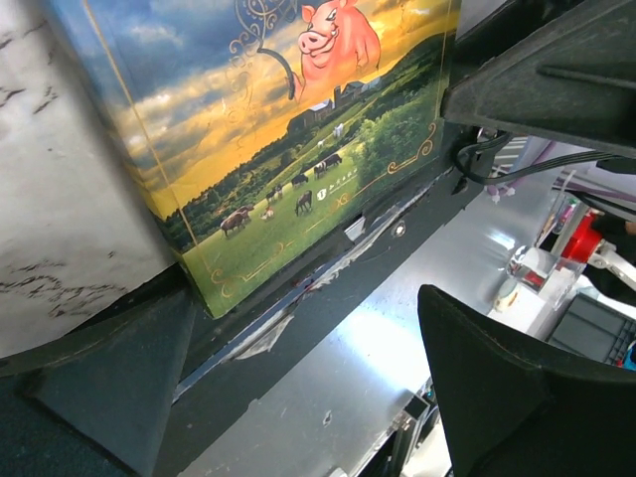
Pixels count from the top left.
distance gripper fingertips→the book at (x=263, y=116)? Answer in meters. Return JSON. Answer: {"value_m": 0.066}
